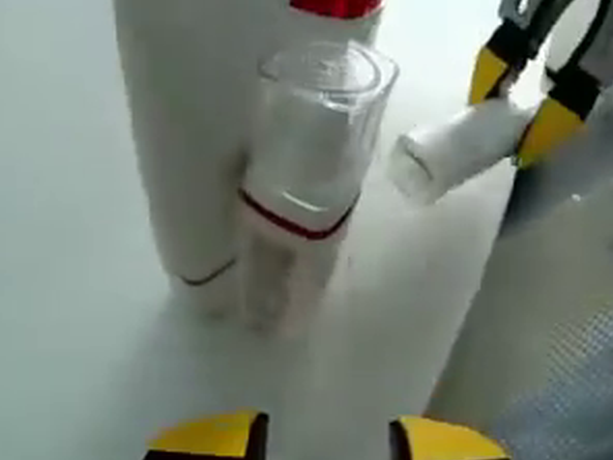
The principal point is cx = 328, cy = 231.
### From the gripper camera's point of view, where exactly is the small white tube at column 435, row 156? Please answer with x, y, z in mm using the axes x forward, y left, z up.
(187, -49, 29)

